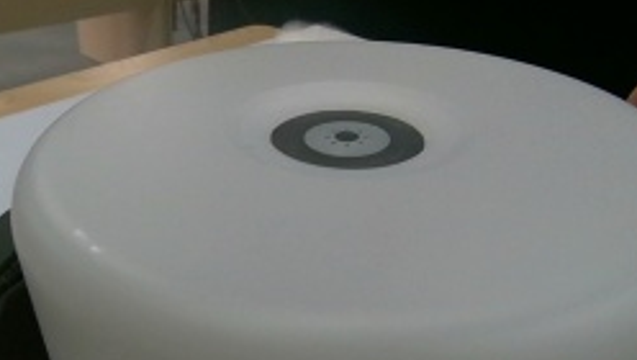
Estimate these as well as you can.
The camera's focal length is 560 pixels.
Q1. Which is closer: the spot at (250, 32), the spot at (484, 165)?
A. the spot at (484, 165) B. the spot at (250, 32)
A1. A

Q2. What distance separates the spot at (98, 52) from the camera?
A. 1253 mm B. 2101 mm
A2. B

Q3. Find the distance between the spot at (137, 217) and the camera.
A. 51 mm B. 33 mm
A3. A

